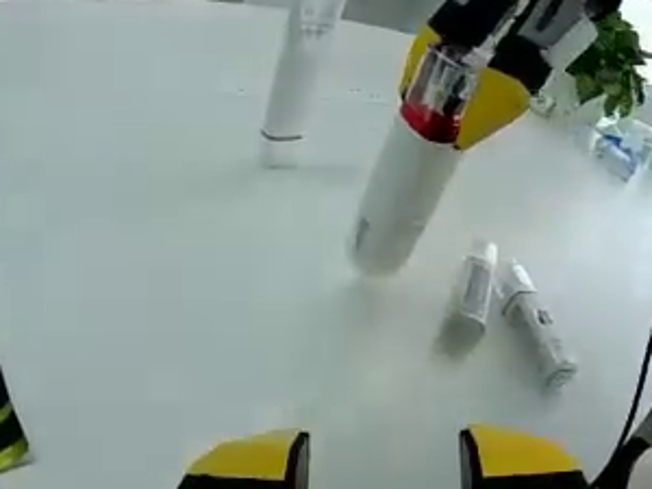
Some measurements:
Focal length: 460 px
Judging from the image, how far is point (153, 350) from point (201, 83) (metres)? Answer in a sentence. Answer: The distance of point (153, 350) from point (201, 83) is about 0.430 m.
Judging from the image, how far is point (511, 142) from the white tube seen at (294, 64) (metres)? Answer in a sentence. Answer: The distance of point (511, 142) from the white tube seen at (294, 64) is about 0.518 m.
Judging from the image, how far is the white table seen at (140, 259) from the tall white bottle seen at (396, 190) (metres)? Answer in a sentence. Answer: The distance of the white table seen at (140, 259) from the tall white bottle seen at (396, 190) is about 0.185 m.
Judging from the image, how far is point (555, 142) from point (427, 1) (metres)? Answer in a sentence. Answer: The distance of point (555, 142) from point (427, 1) is about 2.689 m.
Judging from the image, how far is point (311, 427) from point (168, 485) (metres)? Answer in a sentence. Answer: The distance of point (311, 427) from point (168, 485) is about 0.089 m.
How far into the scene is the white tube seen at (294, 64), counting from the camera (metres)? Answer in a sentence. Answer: The white tube seen at (294, 64) lies at roughly 0.392 m from the camera.
